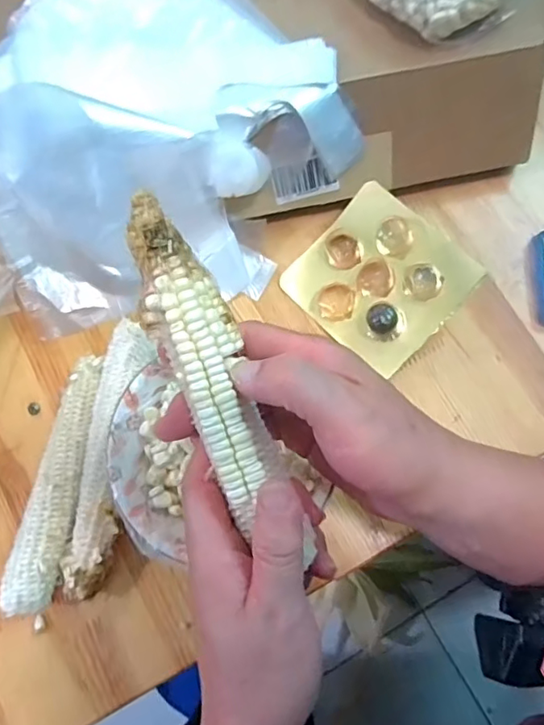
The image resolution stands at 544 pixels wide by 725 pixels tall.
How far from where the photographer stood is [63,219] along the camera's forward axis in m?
0.397

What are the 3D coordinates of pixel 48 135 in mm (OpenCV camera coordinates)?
(-147, -150, 362)

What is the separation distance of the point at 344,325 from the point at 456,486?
0.188 m

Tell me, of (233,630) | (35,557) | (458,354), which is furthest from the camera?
(458,354)

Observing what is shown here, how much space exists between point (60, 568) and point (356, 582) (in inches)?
22.42

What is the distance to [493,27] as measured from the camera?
14.82 inches

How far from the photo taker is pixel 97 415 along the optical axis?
0.388m

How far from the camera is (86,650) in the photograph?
38.3 centimetres

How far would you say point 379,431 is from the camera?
0.245 m

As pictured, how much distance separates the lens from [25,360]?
1.403ft

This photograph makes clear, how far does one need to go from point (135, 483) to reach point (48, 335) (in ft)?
0.482

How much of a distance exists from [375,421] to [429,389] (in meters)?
0.184

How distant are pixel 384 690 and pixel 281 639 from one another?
0.738 meters

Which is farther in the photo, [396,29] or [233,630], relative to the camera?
[396,29]

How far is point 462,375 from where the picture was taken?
1.368 feet

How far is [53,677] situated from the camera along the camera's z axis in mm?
383

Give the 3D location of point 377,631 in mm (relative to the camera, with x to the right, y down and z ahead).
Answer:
(162, 412, 828)

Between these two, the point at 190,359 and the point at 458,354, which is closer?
the point at 190,359

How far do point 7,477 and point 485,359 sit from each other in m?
0.375

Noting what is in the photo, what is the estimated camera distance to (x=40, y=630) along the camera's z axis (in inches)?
15.10

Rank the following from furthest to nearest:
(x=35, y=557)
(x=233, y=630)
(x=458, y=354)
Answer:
1. (x=458, y=354)
2. (x=35, y=557)
3. (x=233, y=630)

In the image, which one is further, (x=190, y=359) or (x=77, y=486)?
(x=77, y=486)

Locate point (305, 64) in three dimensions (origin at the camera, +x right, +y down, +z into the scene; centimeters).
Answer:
(2.3, -20.4, 37.4)
